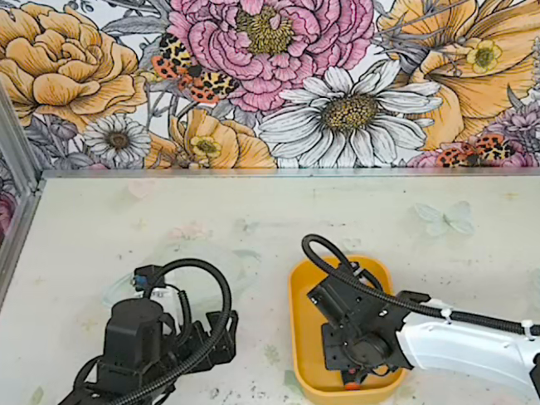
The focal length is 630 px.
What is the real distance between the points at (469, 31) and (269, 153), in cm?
43.7
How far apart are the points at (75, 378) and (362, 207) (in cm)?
66.1
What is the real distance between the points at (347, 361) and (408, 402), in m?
0.14
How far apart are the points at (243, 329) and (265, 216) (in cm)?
24.7
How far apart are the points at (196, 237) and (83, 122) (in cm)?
31.3
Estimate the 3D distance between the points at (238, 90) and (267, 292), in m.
0.37
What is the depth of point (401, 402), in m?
0.94
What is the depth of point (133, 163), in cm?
127.0
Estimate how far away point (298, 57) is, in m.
1.08
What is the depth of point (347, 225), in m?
1.16
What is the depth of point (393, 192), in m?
1.22
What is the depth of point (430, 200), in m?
1.22
